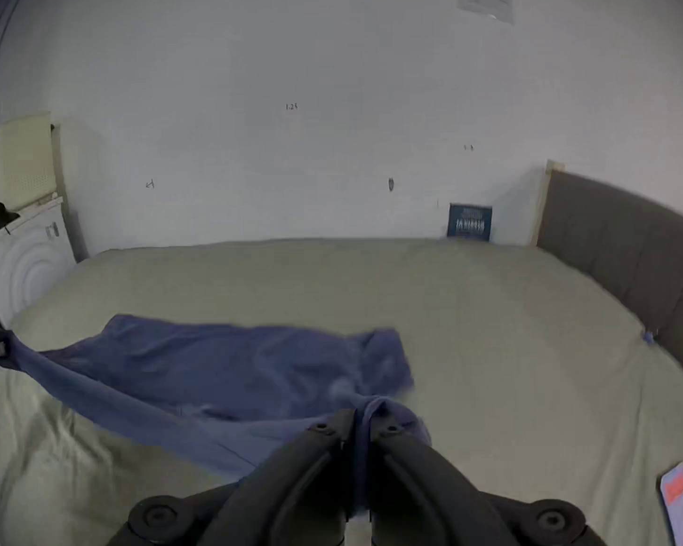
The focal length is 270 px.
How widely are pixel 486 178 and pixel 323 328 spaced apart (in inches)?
32.31

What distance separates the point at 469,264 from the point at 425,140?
45.8 centimetres

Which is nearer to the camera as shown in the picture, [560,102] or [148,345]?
[148,345]

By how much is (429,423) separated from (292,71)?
1.014 meters

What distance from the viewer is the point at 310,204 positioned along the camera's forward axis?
0.939 meters

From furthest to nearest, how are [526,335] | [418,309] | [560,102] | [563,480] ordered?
[560,102] > [418,309] > [526,335] > [563,480]

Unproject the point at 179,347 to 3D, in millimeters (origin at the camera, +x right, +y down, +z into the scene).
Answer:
(-281, 121, 396)

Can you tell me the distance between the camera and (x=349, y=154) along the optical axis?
2.815ft

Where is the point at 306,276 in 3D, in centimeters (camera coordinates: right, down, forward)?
(-8.6, 0.9, 64.8)

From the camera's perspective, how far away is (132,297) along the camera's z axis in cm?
59.5

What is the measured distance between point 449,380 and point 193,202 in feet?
3.452

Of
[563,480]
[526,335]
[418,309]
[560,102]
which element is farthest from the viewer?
[560,102]

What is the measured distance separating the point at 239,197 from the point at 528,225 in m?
1.141

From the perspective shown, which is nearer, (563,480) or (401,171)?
(563,480)

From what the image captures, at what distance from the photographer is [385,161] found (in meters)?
0.862

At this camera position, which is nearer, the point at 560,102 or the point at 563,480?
the point at 563,480

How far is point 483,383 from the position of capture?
1.041 feet

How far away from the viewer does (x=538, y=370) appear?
1.031 feet

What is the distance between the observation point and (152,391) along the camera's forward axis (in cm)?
30.4

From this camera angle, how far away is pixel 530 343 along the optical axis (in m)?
0.371

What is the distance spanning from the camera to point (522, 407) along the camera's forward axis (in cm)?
26.7

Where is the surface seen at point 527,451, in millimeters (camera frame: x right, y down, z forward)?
(214, 206, 211)

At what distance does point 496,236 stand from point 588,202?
0.417 m
